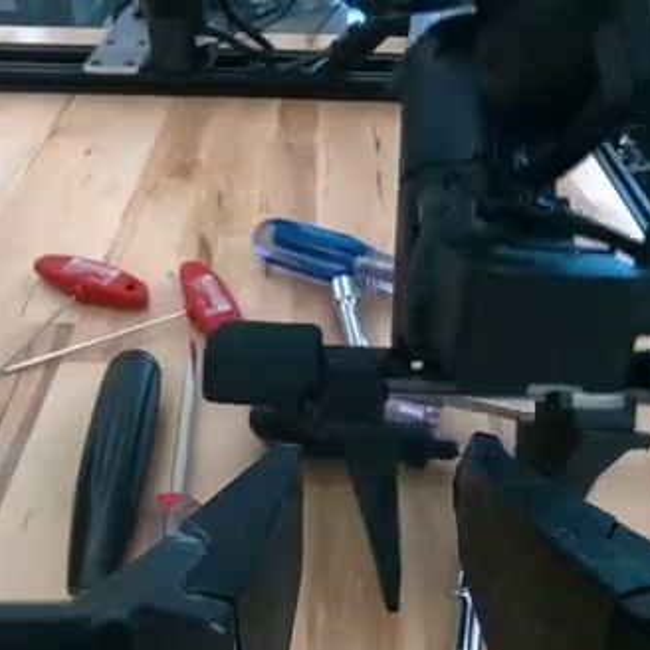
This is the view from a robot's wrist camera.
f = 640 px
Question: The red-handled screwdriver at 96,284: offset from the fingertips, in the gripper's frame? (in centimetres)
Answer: 13.8 cm to the left / 2.7 cm down / 26.2 cm forward

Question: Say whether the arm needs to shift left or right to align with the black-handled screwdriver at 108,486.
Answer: left

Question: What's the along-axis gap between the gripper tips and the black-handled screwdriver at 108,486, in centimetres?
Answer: ~12.8 cm

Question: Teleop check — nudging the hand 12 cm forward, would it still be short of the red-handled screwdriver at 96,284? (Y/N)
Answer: Y

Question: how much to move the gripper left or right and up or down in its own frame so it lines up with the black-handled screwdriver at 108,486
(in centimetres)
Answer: 9.5 cm to the left / 7.9 cm down

